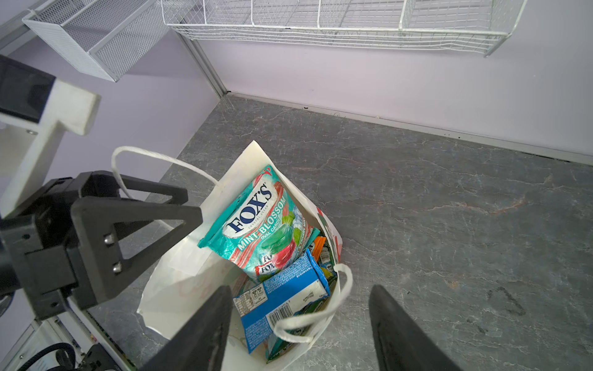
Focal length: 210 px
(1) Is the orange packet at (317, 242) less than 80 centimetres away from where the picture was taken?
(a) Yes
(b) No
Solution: a
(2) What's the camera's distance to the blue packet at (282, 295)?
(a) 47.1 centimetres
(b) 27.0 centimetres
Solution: b
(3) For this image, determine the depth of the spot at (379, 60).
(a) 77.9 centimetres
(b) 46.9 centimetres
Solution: b
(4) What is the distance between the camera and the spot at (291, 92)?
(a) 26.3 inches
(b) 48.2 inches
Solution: a
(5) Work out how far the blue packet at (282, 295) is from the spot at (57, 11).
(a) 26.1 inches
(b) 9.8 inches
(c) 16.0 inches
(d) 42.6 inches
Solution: a
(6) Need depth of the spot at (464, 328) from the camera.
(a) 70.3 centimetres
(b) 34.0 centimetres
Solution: b
